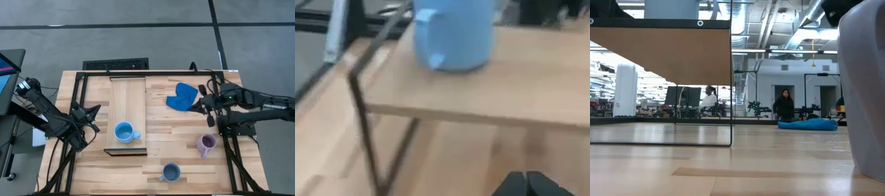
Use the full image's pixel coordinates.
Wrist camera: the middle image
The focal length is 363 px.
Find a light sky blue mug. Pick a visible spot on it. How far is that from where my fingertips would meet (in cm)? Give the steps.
Where the fingertips would meet: pixel (524, 183), depth ≈ 10.9 cm
Light sky blue mug: pixel (454, 19), depth ≈ 33.4 cm
Forward = object depth - fingertip depth = 33.4 - 10.9 = 22.5 cm
Right of the fingertips ≈ -4.2 cm
Down from the fingertips ≈ -11.3 cm
Total distance = √(forward² + right² + down²) = √(22.5² + (-4.2)² + (-11.3)²) = 25.5 cm
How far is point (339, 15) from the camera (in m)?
0.683
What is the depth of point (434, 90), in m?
0.361
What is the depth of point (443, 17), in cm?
33.2
